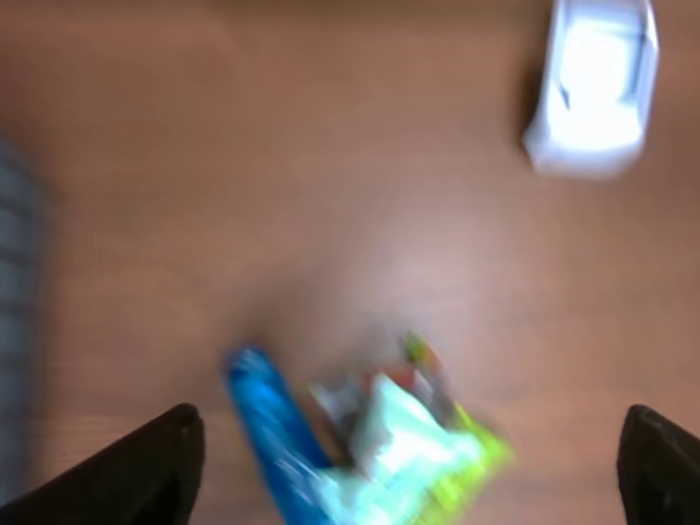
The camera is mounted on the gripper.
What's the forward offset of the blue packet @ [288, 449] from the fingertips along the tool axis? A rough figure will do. 7 in
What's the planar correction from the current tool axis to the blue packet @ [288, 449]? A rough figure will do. 3 in to the left, 8 in down
